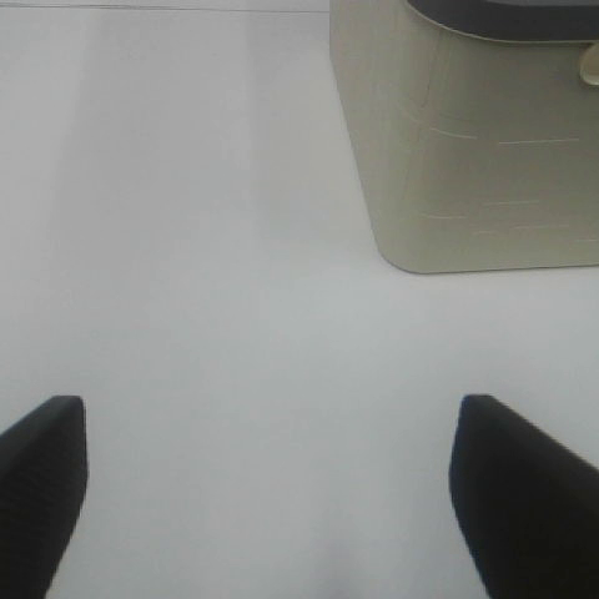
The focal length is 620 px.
**How far is the beige bin near x=494, y=150 from where the fingertips are?**
~11.6 in

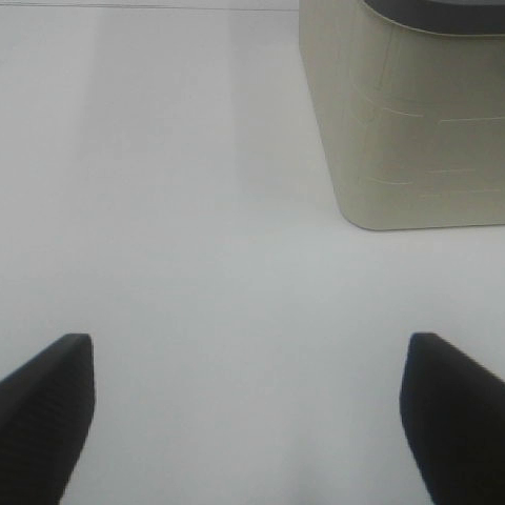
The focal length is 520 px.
**How far is the beige bin near x=438, y=127 from where the fingertips are?**
~11.6 in

